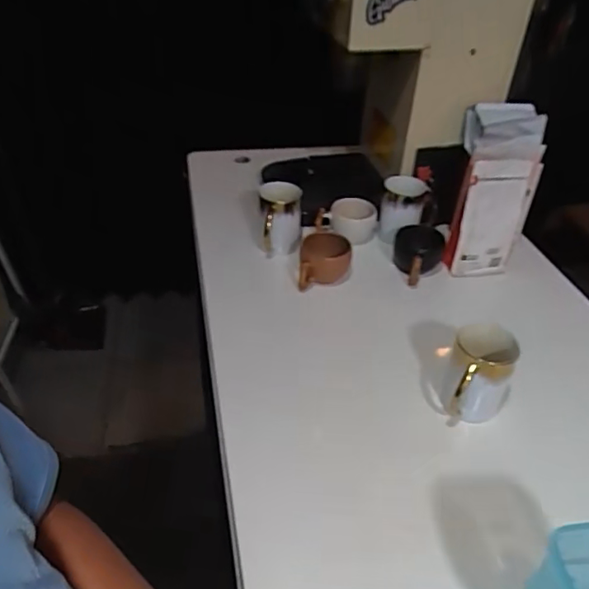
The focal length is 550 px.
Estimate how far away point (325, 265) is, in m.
0.844
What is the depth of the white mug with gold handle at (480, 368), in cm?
65.9
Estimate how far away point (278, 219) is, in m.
0.894
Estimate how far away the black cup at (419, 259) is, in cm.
92.8
